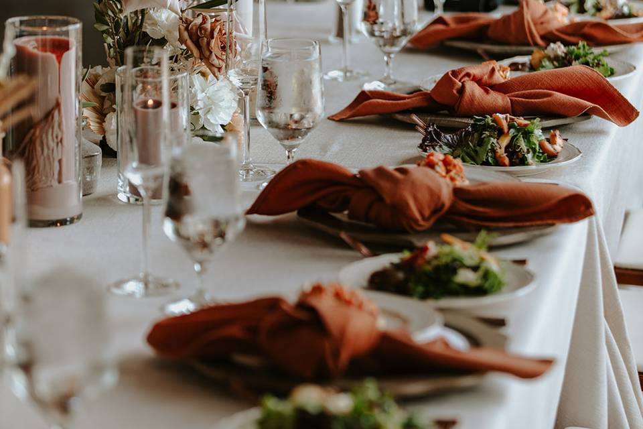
| gripper opening for the water goblet at x=203, y=208 (meters) | 0.07 |
| farther of the folded terracotta napkin at x=321, y=338 and the lit candle at x=149, y=131 | lit candle |
| gripper opening for the stemmed wine glass at x=147, y=147 (meters) | 0.07 |
| the stemmed wine glass at x=147, y=147 maximum length (meters) | 0.27 |
| the water goblet at x=203, y=208 estimated length (meters) | 0.16 |
| the silver charger plate at x=386, y=383 overall length (meters) | 0.27 |
